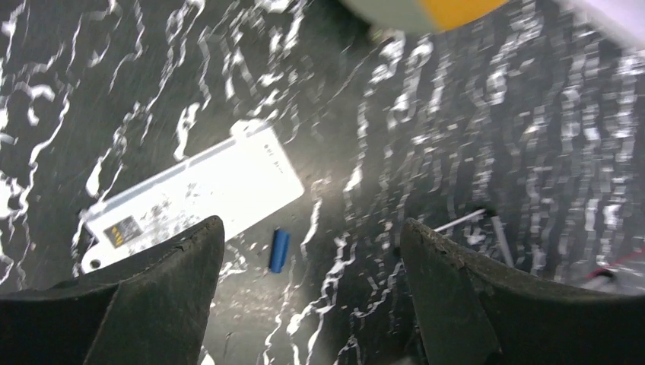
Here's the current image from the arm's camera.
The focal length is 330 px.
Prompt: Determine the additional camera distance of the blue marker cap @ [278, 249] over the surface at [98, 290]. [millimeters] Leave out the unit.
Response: 250

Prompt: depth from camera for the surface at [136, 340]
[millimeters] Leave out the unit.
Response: 76

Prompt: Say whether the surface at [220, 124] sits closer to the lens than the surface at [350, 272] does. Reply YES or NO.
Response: YES.

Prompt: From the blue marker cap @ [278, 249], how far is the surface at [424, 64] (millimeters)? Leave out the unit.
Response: 277

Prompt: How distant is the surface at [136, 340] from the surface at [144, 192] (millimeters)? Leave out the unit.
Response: 231

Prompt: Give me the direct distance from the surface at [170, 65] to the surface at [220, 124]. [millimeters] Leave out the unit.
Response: 66

